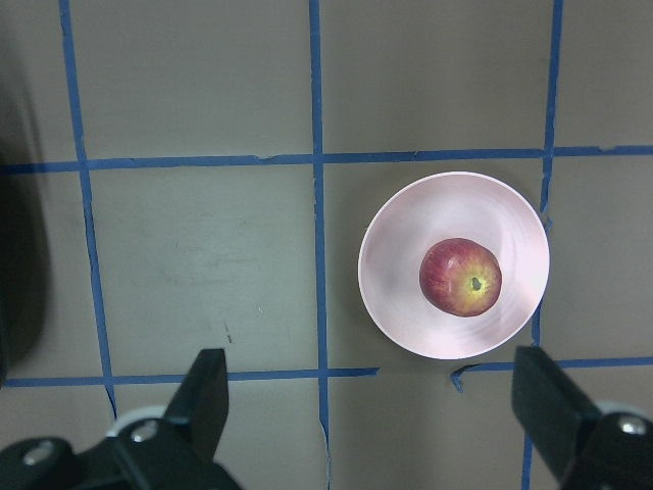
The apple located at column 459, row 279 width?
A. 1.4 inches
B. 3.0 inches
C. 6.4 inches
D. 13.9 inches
B
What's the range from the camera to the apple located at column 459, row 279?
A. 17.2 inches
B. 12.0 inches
A
